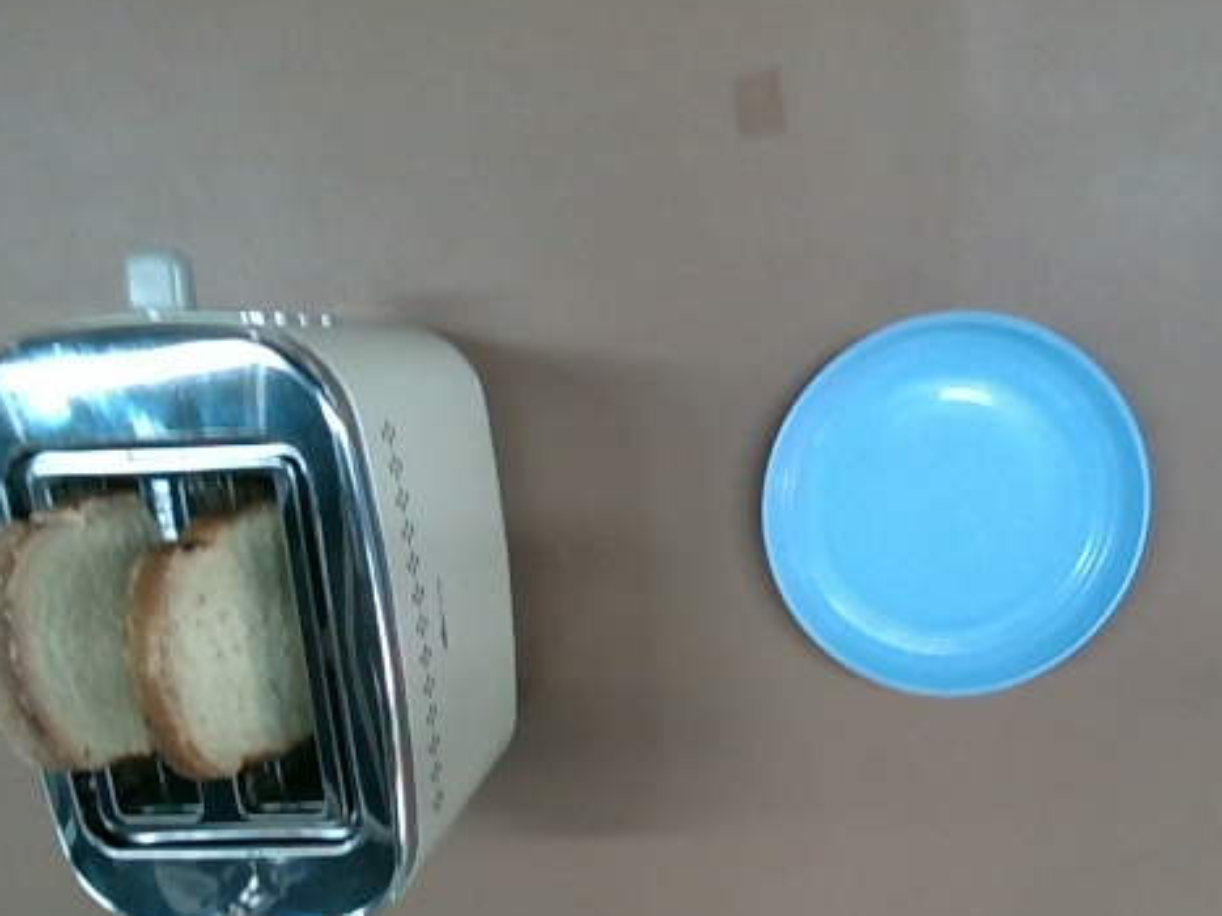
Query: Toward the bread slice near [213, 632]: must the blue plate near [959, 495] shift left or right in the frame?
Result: Left.
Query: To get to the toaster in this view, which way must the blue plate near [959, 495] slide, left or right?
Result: Left.
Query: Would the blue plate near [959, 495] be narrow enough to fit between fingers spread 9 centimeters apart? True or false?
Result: False.
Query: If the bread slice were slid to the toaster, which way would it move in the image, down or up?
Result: Up.
